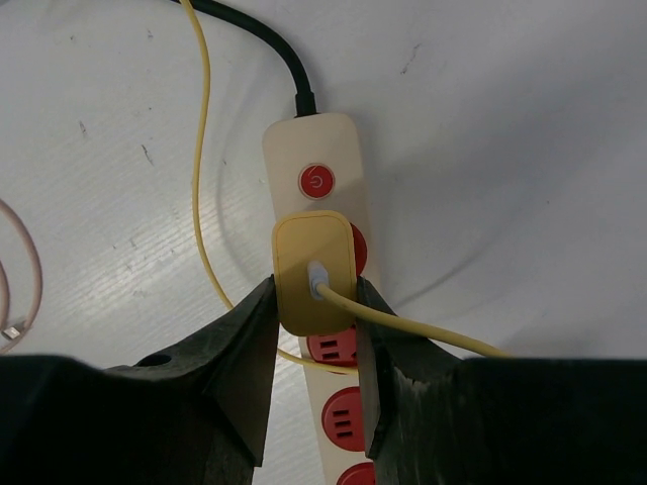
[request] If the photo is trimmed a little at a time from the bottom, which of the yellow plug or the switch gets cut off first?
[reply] the yellow plug
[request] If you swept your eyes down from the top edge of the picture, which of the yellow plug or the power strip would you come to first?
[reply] the power strip
